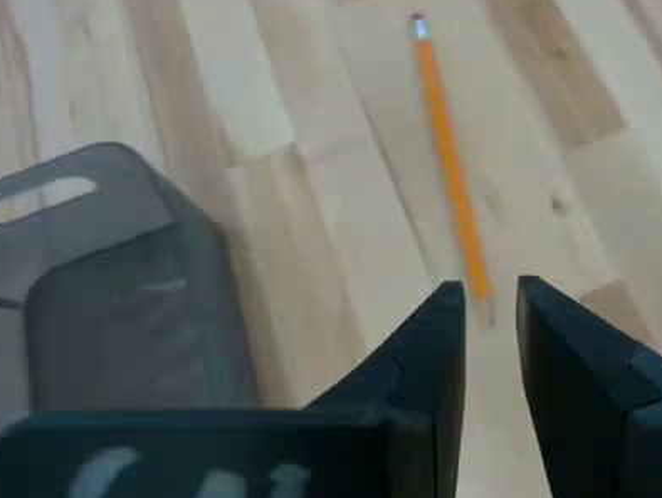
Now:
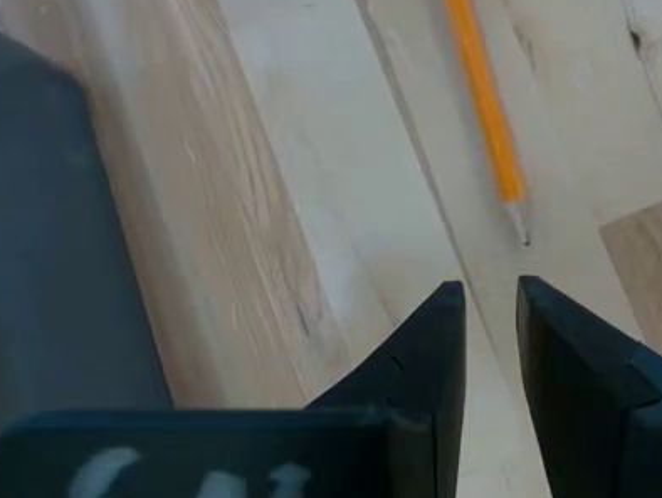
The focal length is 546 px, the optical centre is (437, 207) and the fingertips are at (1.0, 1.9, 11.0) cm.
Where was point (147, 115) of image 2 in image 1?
[263, 252]
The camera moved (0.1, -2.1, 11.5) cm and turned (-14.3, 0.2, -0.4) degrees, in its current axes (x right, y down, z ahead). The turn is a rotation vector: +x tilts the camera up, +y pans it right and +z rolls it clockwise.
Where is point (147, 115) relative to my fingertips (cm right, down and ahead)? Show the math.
Match in image 1: (263, 252)
Lens distortion: small
Without the rotation = (263, 252) rotated by (14.3, -0.2, 0.4) degrees = (259, 113)
Parallax in x = 259 - 147 = 112 px
Pixels from centre = 259 - 437 = -178 px
Depth = (focal length × move right - pixels from centre × move ahead) / parallax = (546 × 0.1 - (-178) × 11.5) / 112 = (54.6 - (-2047)) / 112 = 2101.6 / 112 = 18.8 cm
Right of the camera = (x - centre x) × depth / focal length = (147 - 437) × 18.8 / 546 = -10.0 cm
Down from the camera = (y - centre y) × depth / focal length = (115 - 207) × 18.8 / 546 = -3.2 cm
From the fingertips = (right, down, depth) - fingertips = (-10.0, -3.2, 18.8) - (1.0, 1.9, 11.0) = (-11.0, -5.1, 7.8) cm
Between the fingers? no
